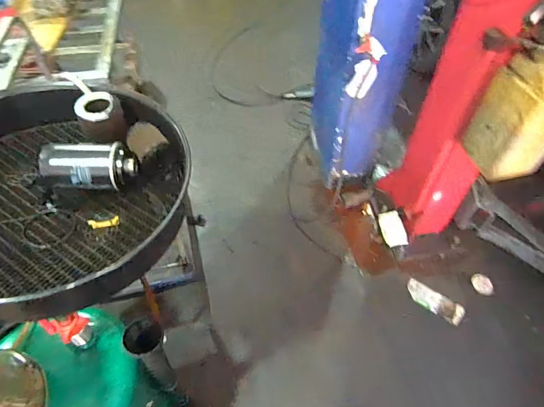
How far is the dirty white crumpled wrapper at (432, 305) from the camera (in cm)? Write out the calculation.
Edges: (406, 283), (463, 317)
Real size: about 30.0 cm
Size in the image = sqrt((463 - 406)^2 + (317 - 283)^2) = 66 px
Focal length: about 390 px
Distance from the camera = focal length * real size / size in the image = 390 * 30.0 / 66 = 177.3 cm
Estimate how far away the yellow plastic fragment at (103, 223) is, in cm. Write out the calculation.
Edges: (88, 225), (119, 219)
Real size: about 5.0 cm
Size in the image = sqrt((119 - 88)^2 + (225 - 219)^2) = 32 px
Distance from the camera = focal length * real size / size in the image = 390 * 5.0 / 32 = 60.9 cm
